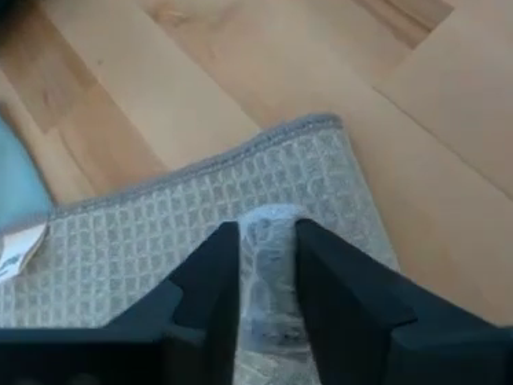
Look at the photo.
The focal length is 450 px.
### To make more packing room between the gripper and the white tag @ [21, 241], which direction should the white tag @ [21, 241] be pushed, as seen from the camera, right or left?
Left

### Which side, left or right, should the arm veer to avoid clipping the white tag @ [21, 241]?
Right

